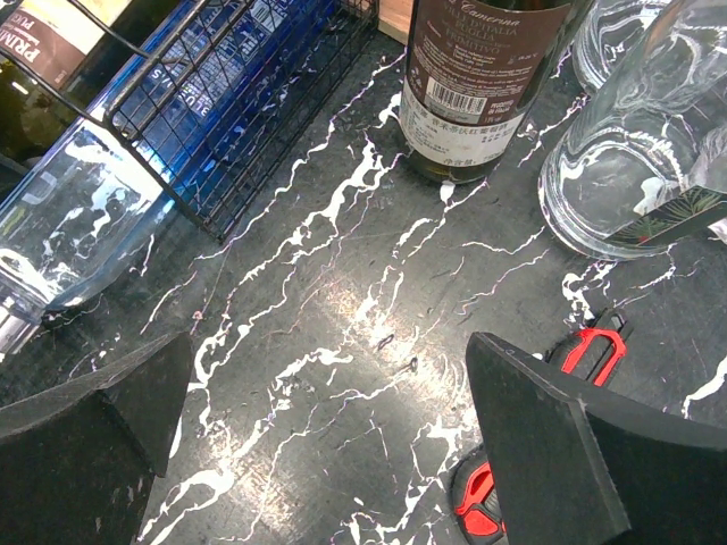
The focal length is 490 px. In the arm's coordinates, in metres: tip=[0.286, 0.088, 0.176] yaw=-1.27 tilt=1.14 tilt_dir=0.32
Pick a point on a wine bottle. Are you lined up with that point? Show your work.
Wine bottle: pixel (48, 34)
Spot straight below the gripper: (341, 378)
Gap right in the image ≈ -0.162 m
Gap up in the image ≈ 0.189 m
Image right, in the arm's axes = (cos(yaw), sin(yaw)) = (cos(-1.27), sin(-1.27)) = (0.296, -0.955)
Image up, in the arm's axes = (-sin(yaw), cos(yaw)) = (0.955, 0.296)
Move = gap right * image right + gap up * image up = -0.162 * (0.296, -0.955) + 0.189 * (0.955, 0.296) = (0.133, 0.211) m
Goal = tip + move = (0.286, 0.088) + (0.133, 0.211) = (0.419, 0.299) m
Length of the move = sqrt(0.133^2 + 0.211^2) = 0.249 m
Lined up (within 0.02 m)? 0.249 >= 0.02, so no
